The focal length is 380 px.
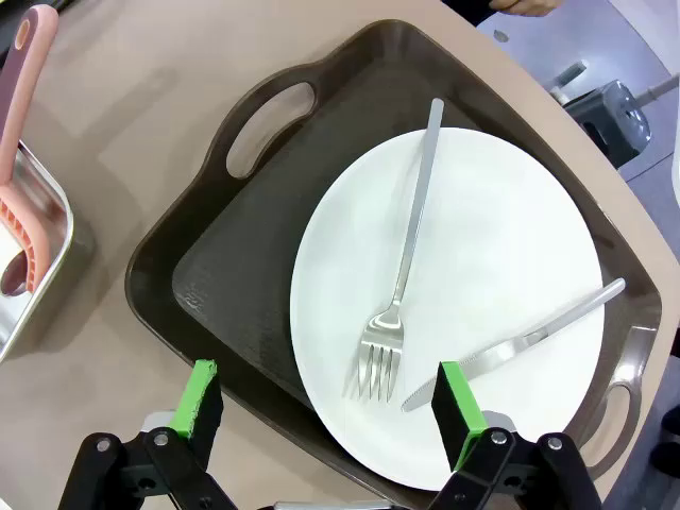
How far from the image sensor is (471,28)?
1.023 ft

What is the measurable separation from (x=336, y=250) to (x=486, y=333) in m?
0.130

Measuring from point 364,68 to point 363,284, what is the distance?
16.9 cm

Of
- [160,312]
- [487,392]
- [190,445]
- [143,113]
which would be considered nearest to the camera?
[190,445]

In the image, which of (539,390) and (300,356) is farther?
(539,390)

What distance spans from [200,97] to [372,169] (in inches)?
5.34

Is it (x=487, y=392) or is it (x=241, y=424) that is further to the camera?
(x=487, y=392)

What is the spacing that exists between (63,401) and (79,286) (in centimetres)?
8.1

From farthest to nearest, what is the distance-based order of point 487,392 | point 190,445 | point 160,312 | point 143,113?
point 487,392, point 143,113, point 160,312, point 190,445

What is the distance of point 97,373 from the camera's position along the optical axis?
0.211 metres

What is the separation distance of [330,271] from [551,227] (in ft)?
0.614

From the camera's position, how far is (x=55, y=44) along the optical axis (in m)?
0.228

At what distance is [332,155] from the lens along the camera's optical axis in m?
0.263

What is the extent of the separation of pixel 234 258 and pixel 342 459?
148mm

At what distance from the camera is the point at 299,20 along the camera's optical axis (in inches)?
10.76

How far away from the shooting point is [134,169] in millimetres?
233

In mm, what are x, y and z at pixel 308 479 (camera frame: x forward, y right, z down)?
(231, -22, 148)

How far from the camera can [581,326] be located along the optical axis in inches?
10.74

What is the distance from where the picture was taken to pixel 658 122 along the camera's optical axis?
55.67 inches

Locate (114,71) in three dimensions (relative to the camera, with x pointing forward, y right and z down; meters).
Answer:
(0.237, -0.176, -0.147)

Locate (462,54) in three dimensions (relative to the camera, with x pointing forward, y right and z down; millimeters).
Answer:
(303, 111, -187)

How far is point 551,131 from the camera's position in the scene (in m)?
0.314

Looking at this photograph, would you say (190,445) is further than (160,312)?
No
